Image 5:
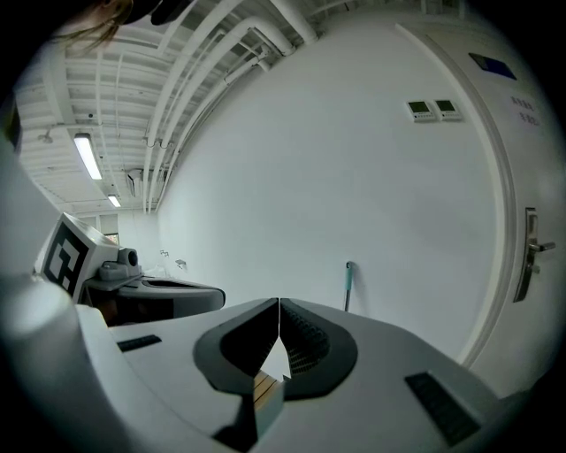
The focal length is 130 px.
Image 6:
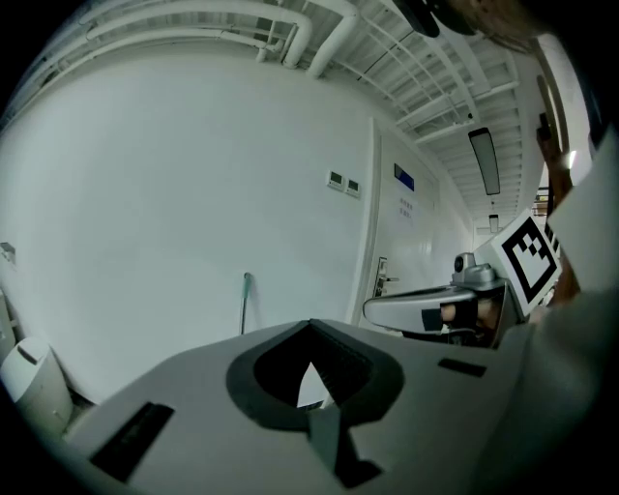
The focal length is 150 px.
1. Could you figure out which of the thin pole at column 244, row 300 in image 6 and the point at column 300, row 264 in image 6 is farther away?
point at column 300, row 264 in image 6
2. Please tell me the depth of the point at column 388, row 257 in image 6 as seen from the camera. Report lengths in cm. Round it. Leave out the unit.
92
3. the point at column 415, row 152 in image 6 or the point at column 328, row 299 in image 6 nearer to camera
point at column 328, row 299 in image 6
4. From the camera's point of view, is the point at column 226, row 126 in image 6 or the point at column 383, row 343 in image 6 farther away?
point at column 226, row 126 in image 6
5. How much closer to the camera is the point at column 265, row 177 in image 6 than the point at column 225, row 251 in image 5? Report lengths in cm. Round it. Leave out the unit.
34
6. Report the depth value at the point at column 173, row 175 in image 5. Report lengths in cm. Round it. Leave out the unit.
179
